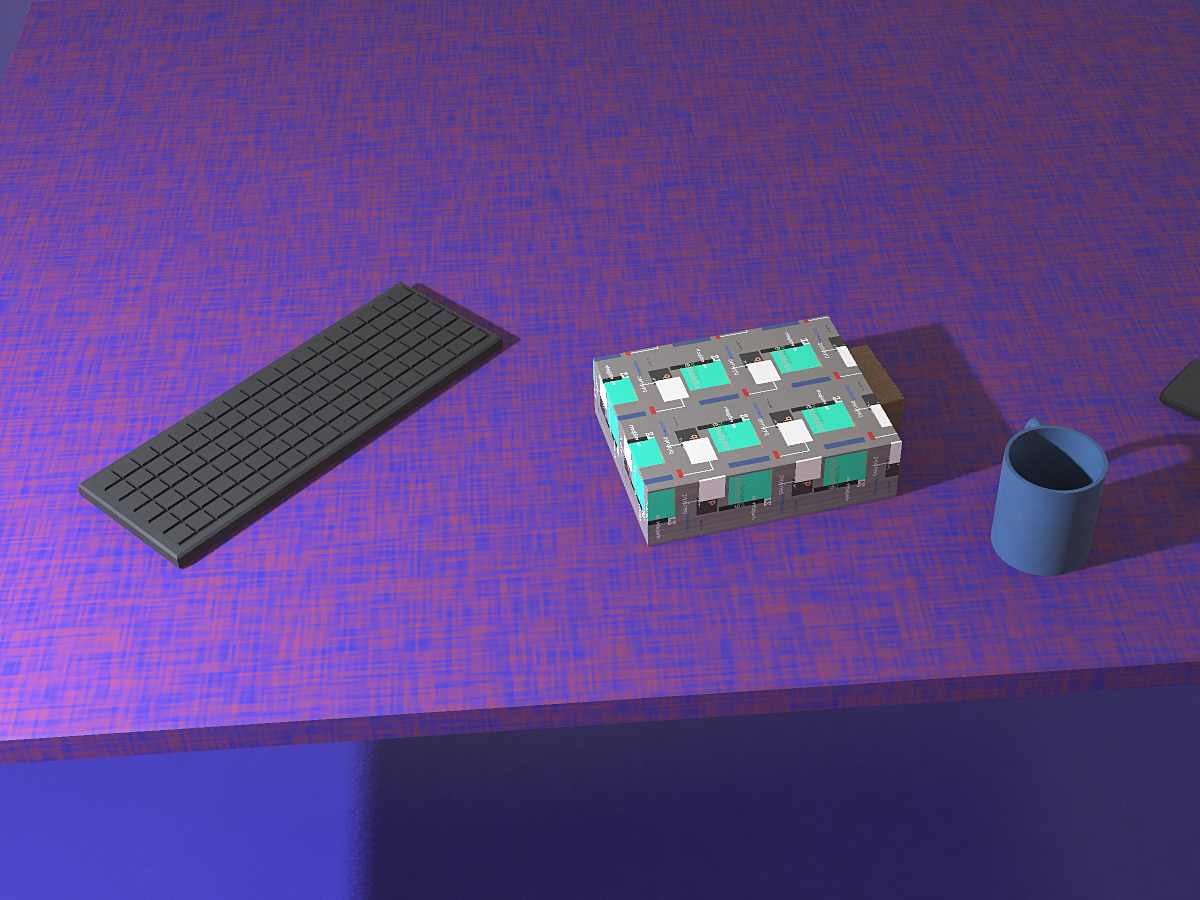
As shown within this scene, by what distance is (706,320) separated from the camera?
1591 mm

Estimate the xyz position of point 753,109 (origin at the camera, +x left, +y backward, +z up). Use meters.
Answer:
(-0.160, -1.856, 0.355)

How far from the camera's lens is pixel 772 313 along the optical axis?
1.60 metres

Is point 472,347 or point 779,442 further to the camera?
point 472,347

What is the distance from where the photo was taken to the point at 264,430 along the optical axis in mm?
1469

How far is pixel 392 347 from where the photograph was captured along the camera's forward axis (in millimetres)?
1547

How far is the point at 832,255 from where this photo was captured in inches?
65.31

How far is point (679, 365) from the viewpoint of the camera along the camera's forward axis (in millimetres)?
1450

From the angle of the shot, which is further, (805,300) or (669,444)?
(805,300)

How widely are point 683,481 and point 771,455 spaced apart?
0.242 feet

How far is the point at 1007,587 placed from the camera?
1336mm

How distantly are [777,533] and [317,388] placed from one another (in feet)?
1.36

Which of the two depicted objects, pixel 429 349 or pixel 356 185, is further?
pixel 356 185

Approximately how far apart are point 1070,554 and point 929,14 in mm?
874

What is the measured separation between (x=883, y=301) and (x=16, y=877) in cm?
121.6

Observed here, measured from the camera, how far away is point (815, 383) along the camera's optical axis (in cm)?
142.8

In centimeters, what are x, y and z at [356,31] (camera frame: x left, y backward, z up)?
(27.4, -200.5, 47.2)
